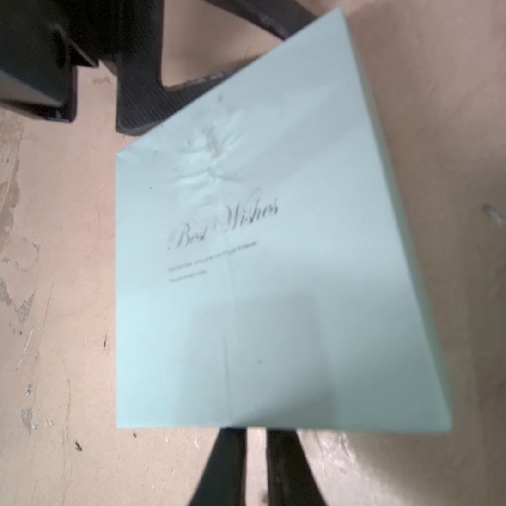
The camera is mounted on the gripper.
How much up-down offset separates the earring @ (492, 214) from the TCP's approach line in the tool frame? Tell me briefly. A correction of 0.05 m up.
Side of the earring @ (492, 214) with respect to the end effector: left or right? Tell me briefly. Pretty sure it's right.
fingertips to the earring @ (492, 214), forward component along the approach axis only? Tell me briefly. 0.02 m more.
